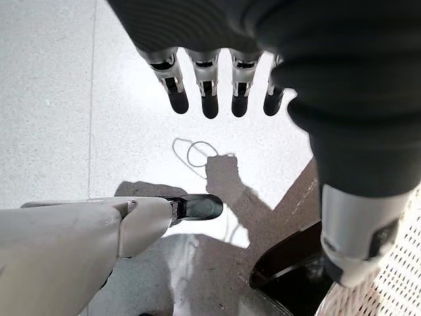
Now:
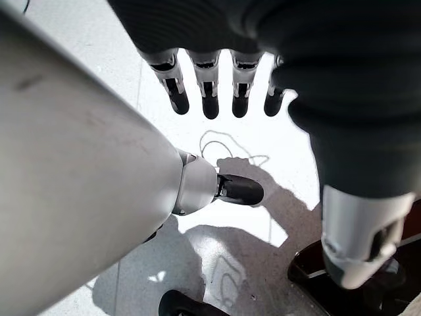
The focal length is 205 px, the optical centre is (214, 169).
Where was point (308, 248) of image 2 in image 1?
[266, 254]
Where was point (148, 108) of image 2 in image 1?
[102, 137]
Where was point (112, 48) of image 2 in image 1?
[59, 80]
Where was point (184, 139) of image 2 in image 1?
[141, 164]
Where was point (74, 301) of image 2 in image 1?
out of view
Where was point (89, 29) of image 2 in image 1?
[33, 63]
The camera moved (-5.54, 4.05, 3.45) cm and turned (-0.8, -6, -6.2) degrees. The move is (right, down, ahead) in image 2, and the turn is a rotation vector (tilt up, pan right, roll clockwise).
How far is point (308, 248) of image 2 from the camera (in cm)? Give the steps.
In image 1: (266, 254)
Lens distortion: small
Without the rotation = (266, 254) rotated by (0.8, 6, 6.2) degrees = (279, 260)
Shift in x = 279 - 308 = -29 px
Pixels from centre = 279 - 214 = 65 px
Depth = (focal length * move right - pixels from centre * move ahead) / shift = (205 * (-5.54) - 65 * 3.45) / (-29) = (-1135.7 - 224.25) / (-29) = -1359.95 / (-29) = 46.9 cm
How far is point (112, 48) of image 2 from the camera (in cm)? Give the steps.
In image 1: (59, 80)
Lens distortion: small
Without the rotation = (59, 80) rotated by (0.8, 6, 6.2) degrees = (99, 68)
Shift in y = 68 - 48 = 20 px
Pixels from centre = 68 - 169 = -101 px
Depth = (focal length * move down - pixels from centre * move ahead) / shift = (205 * 4.05 - (-101) * 3.45) / 20 = (830.25 - (-348.45)) / 20 = 1178.7 / 20 = 58.9 cm
